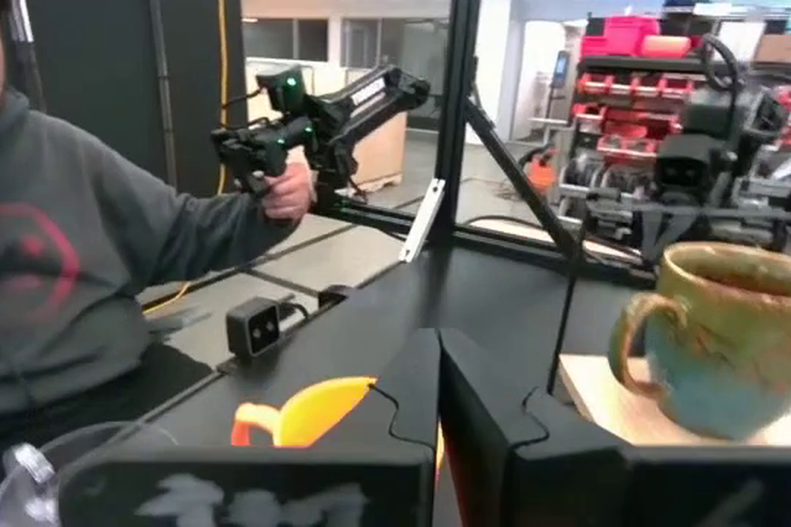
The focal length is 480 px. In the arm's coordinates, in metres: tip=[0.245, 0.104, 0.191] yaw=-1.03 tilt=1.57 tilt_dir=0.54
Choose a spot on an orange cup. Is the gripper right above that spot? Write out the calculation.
Orange cup: pixel (321, 410)
Spot straight below the gripper: below the picture
Error right in the picture ≈ -0.043 m
Error up in the picture ≈ 0.127 m
Picture right, in the arm's axes = (cos(yaw), sin(yaw)) = (cos(-1.03), sin(-1.03)) = (0.515, -0.857)
Picture up, in the arm's axes = (-sin(yaw), cos(yaw)) = (0.857, 0.515)
Move = error right × picture right + error up × picture up = -0.043 × (0.515, -0.857) + 0.127 × (0.857, 0.515) = (0.087, 0.102) m
Target = tip + move = (0.245, 0.104) + (0.087, 0.102) = (0.332, 0.206) m
Distance to move = √(0.087² + 0.102²) = 0.134 m
Lined up (within 0.02 m)? 0.134 ≥ 0.02, so no
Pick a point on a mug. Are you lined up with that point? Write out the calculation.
Mug: pixel (738, 344)
Spot straight below the gripper: below the picture
Error right in the picture ≈ 0.199 m
Error up in the picture ≈ 0.144 m
Picture right, in the arm's axes = (cos(yaw), sin(yaw)) = (cos(-1.03), sin(-1.03)) = (0.515, -0.857)
Picture up, in the arm's axes = (-sin(yaw), cos(yaw)) = (0.857, 0.515)
Move = error right × picture right + error up × picture up = 0.199 × (0.515, -0.857) + 0.144 × (0.857, 0.515) = (0.226, -0.096) m
Target = tip + move = (0.245, 0.104) + (0.226, -0.096) = (0.471, 0.008) m
Distance to move = √(0.226² + (-0.096)²) = 0.246 m
Lined up (within 0.02 m)? 0.246 ≥ 0.02, so no
